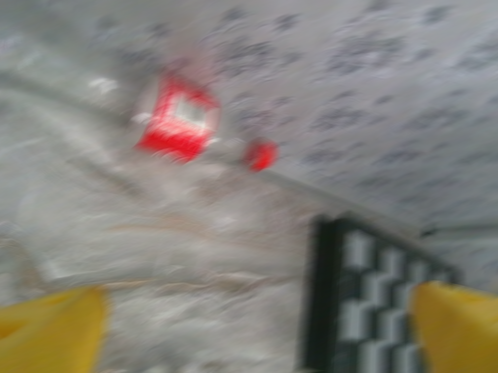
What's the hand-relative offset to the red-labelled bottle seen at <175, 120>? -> left 6.1 cm, then up 1.9 cm, then forward 15.8 cm
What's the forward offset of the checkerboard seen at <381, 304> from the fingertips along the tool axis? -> 21.5 cm
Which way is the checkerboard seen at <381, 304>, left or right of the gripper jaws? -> right
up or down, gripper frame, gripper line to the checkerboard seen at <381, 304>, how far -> down 22.8 cm
